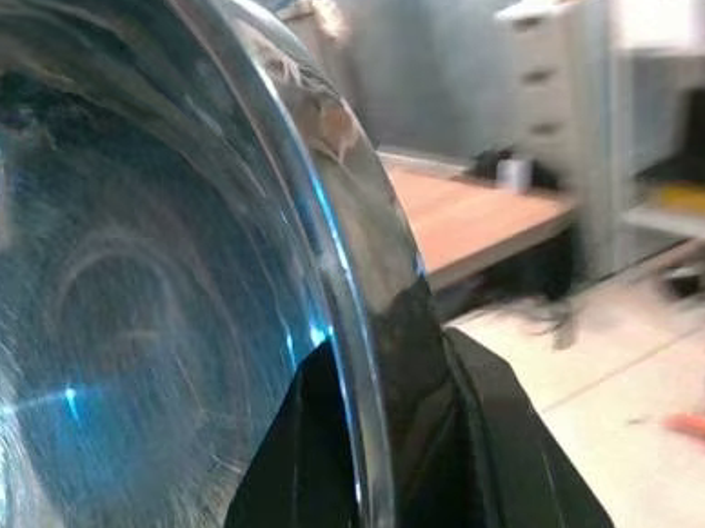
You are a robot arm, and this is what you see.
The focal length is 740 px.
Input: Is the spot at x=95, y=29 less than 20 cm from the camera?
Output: Yes
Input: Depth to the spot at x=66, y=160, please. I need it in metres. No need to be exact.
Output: About 0.12 m
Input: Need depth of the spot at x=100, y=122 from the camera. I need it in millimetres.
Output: About 115 mm
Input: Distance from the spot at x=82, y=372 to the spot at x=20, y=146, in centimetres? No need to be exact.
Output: About 4 cm
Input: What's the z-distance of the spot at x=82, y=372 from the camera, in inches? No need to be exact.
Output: About 5 in
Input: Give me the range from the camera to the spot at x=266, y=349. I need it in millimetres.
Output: About 105 mm
